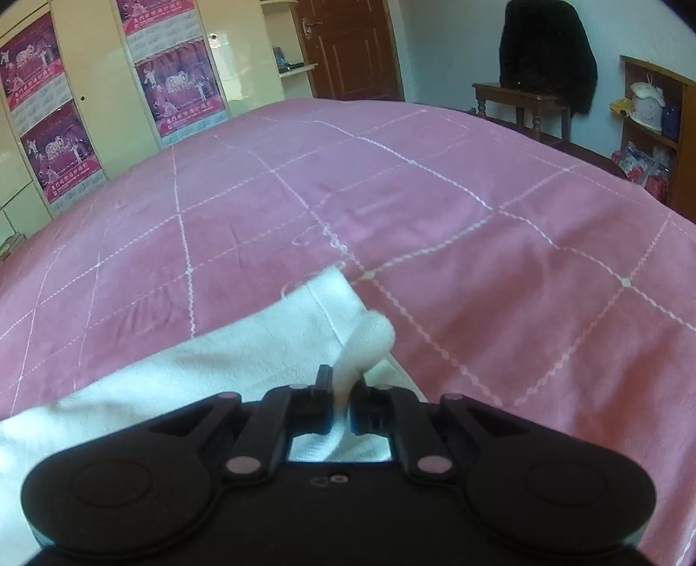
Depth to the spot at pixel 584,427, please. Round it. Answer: 12 centimetres
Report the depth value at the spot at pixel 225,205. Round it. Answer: 39 centimetres
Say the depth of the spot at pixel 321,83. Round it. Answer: 202 centimetres
